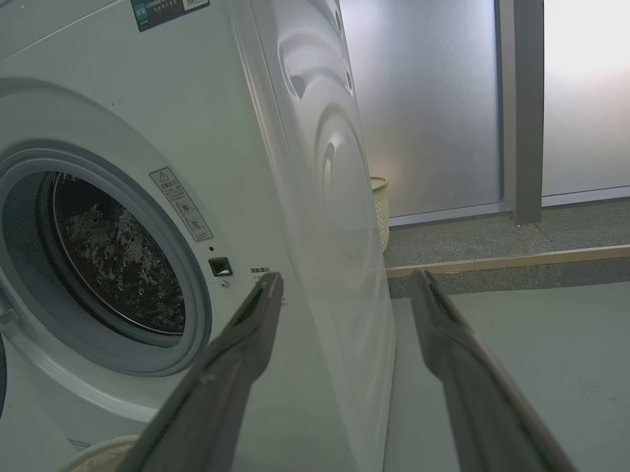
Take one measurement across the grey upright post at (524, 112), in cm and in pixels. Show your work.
True span ≈ 12.9 cm
Opposite edges: (501, 112), (543, 112)
Span in pixels = 543 - 501 = 42 px
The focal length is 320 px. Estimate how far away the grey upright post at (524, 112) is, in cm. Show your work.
Distance from the camera = focal length · true span / span in pixels = 320 · 12.9 / 42 = 98.3 cm
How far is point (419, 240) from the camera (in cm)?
114.9
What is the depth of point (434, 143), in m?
1.184
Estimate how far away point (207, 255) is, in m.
0.347
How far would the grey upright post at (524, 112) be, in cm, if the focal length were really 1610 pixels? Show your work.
Distance from the camera = focal length · true span / span in pixels = 1610 · 12.9 / 42 = 494.5 cm
